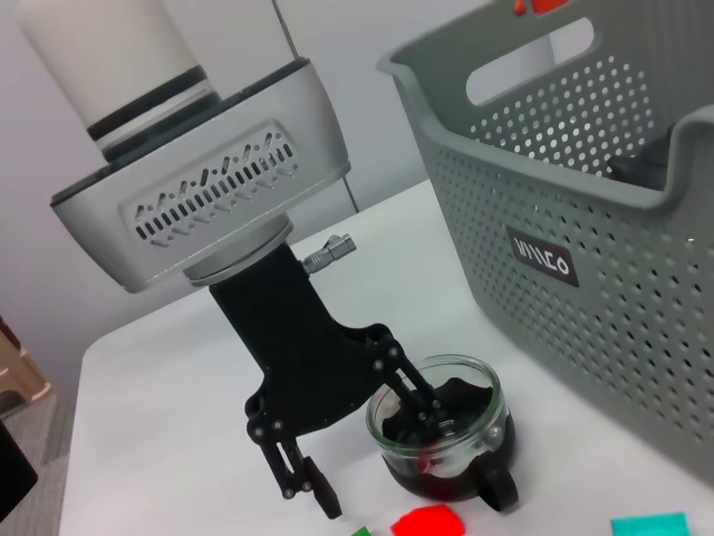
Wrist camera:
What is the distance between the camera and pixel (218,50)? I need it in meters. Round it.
0.69
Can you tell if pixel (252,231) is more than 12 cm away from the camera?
Yep.
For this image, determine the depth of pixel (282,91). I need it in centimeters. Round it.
26
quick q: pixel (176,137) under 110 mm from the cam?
Nope.
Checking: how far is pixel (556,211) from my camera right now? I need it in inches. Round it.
12
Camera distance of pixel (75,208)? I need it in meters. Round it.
0.25
